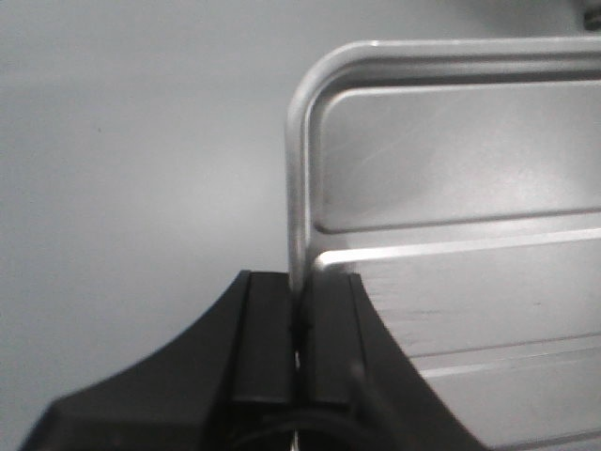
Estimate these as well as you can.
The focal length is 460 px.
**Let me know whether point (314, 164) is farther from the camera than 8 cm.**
yes

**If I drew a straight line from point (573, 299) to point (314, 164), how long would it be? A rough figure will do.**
roughly 10 cm

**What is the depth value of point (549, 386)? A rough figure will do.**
roughly 16 cm

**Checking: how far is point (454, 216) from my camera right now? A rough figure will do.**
roughly 14 cm

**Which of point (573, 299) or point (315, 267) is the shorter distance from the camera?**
point (315, 267)

